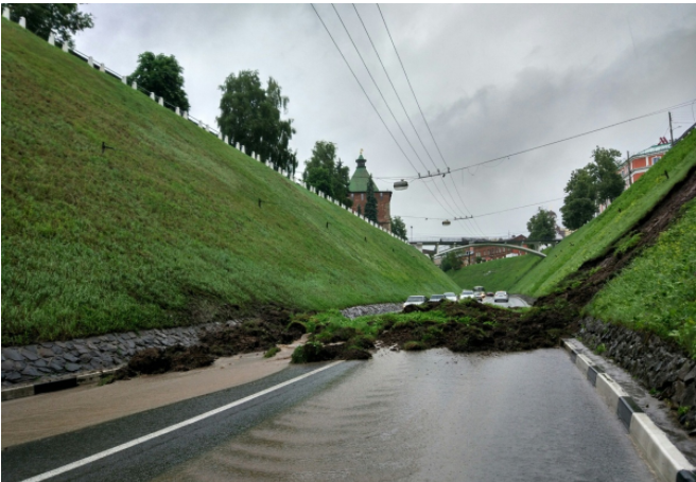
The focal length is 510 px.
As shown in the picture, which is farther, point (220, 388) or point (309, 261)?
point (309, 261)

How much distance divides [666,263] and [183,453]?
34.7 feet

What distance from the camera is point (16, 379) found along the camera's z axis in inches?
407

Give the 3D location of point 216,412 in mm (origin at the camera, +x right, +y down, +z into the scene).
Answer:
(-1884, 2472, 7344)

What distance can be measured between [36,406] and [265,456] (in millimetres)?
6120

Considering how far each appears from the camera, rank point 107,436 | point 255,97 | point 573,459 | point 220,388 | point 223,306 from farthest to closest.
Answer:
1. point 255,97
2. point 223,306
3. point 220,388
4. point 107,436
5. point 573,459

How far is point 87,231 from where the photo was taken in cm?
1752

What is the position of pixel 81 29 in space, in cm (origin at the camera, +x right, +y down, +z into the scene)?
(-3032, -2411, 5803)

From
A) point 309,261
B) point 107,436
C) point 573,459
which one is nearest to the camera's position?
point 573,459

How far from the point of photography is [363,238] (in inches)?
2542

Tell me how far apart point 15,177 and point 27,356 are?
8719mm

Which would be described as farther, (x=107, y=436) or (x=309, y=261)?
(x=309, y=261)

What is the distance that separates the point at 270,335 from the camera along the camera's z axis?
60.6 feet

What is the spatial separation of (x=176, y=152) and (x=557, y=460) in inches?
1398

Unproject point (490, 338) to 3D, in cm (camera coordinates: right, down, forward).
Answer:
(411, 281, 1470)

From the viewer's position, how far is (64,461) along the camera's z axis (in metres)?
5.35

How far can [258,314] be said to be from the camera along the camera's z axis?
74.0 ft

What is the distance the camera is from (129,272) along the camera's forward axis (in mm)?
17266

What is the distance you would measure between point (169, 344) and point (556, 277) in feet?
118

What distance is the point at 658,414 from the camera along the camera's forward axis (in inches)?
231

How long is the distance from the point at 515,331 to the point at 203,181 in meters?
24.5

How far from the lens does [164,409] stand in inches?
313

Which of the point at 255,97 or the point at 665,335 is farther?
the point at 255,97
